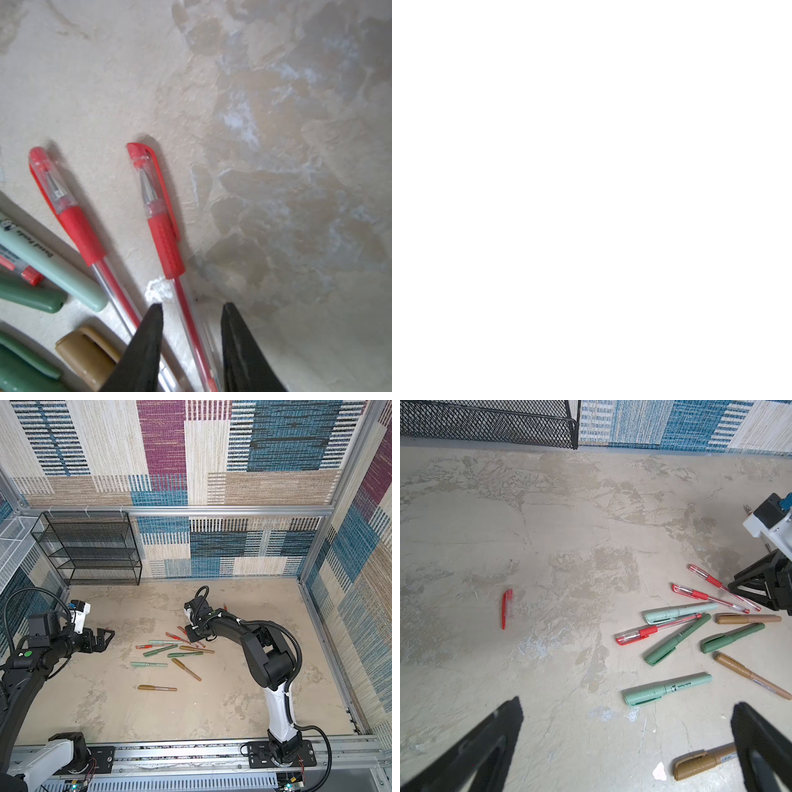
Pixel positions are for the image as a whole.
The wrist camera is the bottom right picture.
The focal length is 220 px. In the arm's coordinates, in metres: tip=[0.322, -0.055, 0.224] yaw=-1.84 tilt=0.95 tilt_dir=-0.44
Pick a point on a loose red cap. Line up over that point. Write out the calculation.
Loose red cap: at (505, 601)
Going straight down, the gripper lands at: (586, 710)
Gap right in the image: about -0.118 m
Gap up in the image: about 0.126 m
Image right, in the arm's axes = (cos(yaw), sin(yaw)) = (cos(-1.84), sin(-1.84)) = (-0.266, -0.964)
Image up, in the arm's axes = (-sin(yaw), cos(yaw)) = (0.964, -0.266)
Move = gap right * image right + gap up * image up = -0.118 * (-0.266, -0.964) + 0.126 * (0.964, -0.266) = (0.153, 0.080) m
Goal = tip + move = (0.322, -0.055) + (0.153, 0.080) = (0.475, 0.025) m
Distance to move = sqrt(0.153^2 + 0.080^2) = 0.173 m
Lined up to begin with (within 0.02 m)? 0.173 >= 0.02, so no
